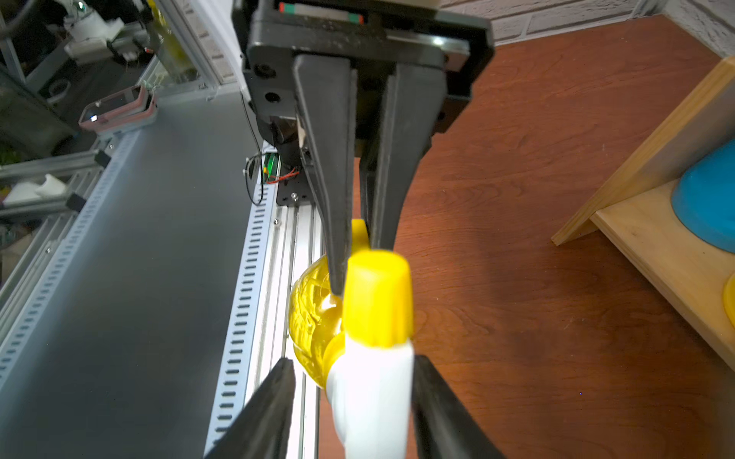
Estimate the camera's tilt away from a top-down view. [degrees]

30

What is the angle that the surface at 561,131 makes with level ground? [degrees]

0

